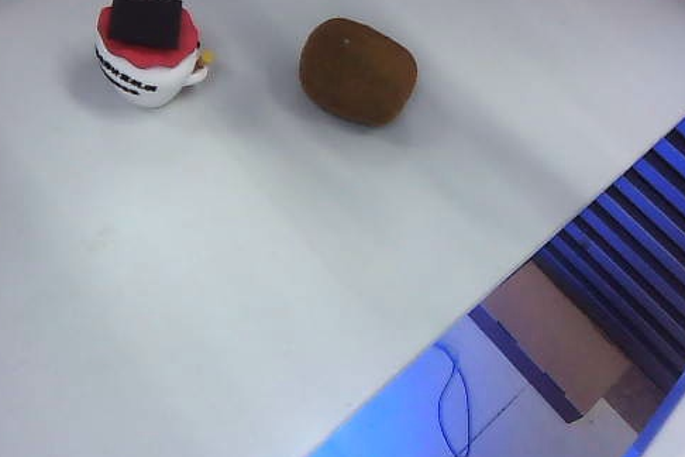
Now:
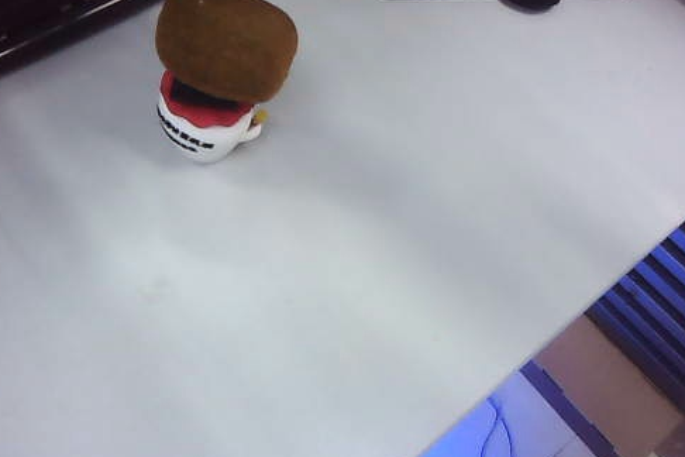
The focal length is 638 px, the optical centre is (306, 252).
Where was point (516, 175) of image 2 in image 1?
[468, 121]
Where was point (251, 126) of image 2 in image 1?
[196, 68]
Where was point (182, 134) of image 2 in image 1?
[122, 76]
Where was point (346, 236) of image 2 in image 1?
[297, 183]
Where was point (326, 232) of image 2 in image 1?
[276, 179]
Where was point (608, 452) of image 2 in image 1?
[559, 398]
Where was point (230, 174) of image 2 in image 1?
[176, 120]
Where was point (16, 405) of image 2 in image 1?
out of view
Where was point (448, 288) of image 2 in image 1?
[400, 234]
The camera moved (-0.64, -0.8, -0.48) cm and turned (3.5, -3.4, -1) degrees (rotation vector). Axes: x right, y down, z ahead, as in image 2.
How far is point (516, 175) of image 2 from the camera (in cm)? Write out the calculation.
Match in image 1: (468, 121)
Lens distortion: small
Without the rotation = (468, 121) rotated by (-3.5, 3.4, 1) degrees = (509, 162)
Parallax in y = 162 − 175 = -13 px
Pixels from centre = 162 − 252 = -90 px
Depth = (focal length × move down − pixels from centre × move ahead) / parallax = (638 × (-0.8) − (-90) × (-0.48)) / (-13) = (-510.4 − 43.2) / (-13) = -553.6 / (-13) = 42.6 cm
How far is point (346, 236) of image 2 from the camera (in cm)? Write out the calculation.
Match in image 1: (297, 183)
Lens distortion: small
Without the rotation = (297, 183) rotated by (-3.5, 3.4, 1) degrees = (336, 222)
Parallax in y = 222 − 236 = -14 px
Pixels from centre = 222 − 252 = -30 px
Depth = (focal length × move down − pixels from centre × move ahead) / parallax = (638 × (-0.8) − (-30) × (-0.48)) / (-14) = (-510.4 − 14.4) / (-14) = -524.8 / (-14) = 37.5 cm
